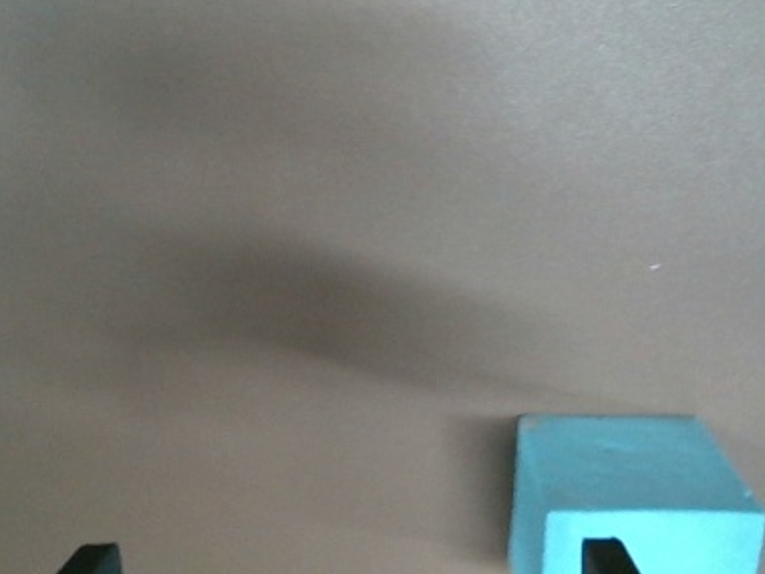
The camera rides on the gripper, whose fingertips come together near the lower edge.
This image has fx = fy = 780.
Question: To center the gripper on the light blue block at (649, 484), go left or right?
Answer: Right.

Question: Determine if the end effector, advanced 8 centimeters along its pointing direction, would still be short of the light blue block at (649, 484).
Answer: No.

